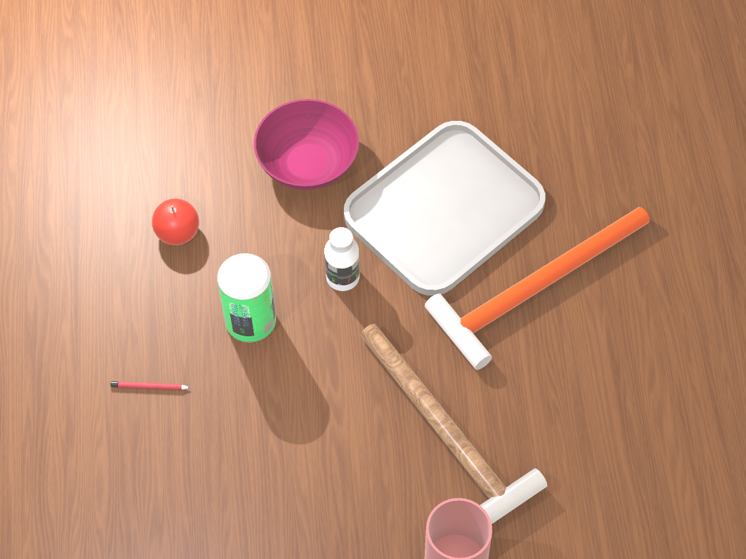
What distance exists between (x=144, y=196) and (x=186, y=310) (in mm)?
188

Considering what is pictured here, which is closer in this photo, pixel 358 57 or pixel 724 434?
pixel 724 434

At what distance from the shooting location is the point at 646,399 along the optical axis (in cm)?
208.6

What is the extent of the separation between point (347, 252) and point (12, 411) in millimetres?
468

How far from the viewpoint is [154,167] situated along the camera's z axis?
7.438ft

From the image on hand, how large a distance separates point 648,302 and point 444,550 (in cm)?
43.8

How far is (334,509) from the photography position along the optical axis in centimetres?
201.7

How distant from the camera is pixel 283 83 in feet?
7.67

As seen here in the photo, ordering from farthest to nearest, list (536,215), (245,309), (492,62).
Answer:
(492,62) > (536,215) > (245,309)

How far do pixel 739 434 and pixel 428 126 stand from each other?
60.4cm

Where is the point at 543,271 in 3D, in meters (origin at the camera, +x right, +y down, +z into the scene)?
(0.221, -0.011, 2.152)

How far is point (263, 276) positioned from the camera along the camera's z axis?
2.04m

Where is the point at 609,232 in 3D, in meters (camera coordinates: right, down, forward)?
(0.311, -0.062, 2.180)

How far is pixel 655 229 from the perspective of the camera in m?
2.21

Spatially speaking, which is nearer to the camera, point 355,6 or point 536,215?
point 536,215

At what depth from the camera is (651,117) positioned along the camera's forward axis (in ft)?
7.55

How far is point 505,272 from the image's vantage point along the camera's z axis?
218.0 cm
